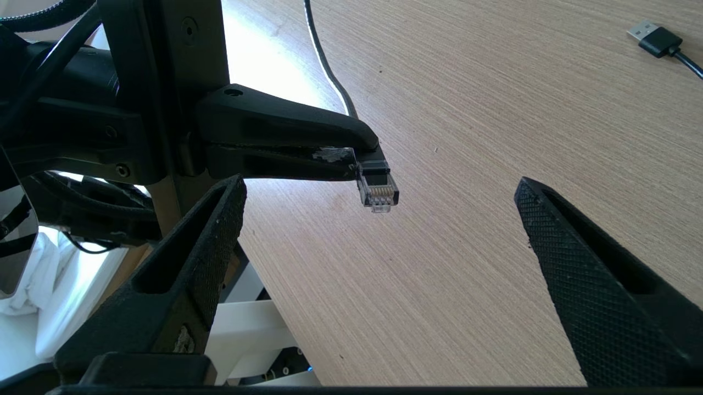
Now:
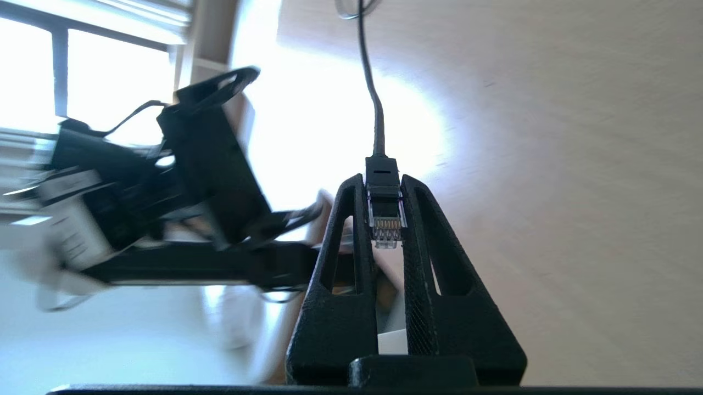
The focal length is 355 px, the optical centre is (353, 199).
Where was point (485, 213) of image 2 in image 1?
[351, 193]
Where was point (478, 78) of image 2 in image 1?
[371, 62]
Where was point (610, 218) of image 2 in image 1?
[455, 214]
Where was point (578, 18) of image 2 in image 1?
[466, 32]
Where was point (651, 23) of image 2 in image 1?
[518, 55]
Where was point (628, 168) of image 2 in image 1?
[477, 173]
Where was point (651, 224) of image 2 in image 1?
[484, 224]
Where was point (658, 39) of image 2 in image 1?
[519, 69]
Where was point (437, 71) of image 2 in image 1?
[334, 43]
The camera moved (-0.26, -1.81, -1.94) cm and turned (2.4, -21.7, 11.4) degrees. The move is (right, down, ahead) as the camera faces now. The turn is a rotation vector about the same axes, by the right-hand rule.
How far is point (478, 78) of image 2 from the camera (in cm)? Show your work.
Same point in image 1: (371, 62)
Lens distortion: small
Without the rotation = (371, 62) rotated by (-2.4, 21.7, -11.4) degrees = (484, 54)
Shift in y = 54 − 78 = -24 px
Pixels from centre = 54 − 199 = -145 px
Depth = (focal length × move down − pixels from centre × move ahead) ÷ shift = (355 × (-1.81) − (-145) × (-1.94)) ÷ (-24) = (-642.55 − 281.3) ÷ (-24) = -923.85 ÷ (-24) = 38.5 cm
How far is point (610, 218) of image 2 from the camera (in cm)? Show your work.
Same point in image 1: (455, 214)
Lens distortion: small
Without the rotation = (455, 214) rotated by (-2.4, 21.7, -11.4) degrees = (630, 193)
Shift in y = 193 − 218 = -25 px
Pixels from centre = 193 − 199 = -6 px
Depth = (focal length × move down − pixels from centre × move ahead) ÷ shift = (355 × (-1.81) − (-6) × (-1.94)) ÷ (-25) = (-642.55 − 11.64) ÷ (-25) = -654.19 ÷ (-25) = 26.2 cm
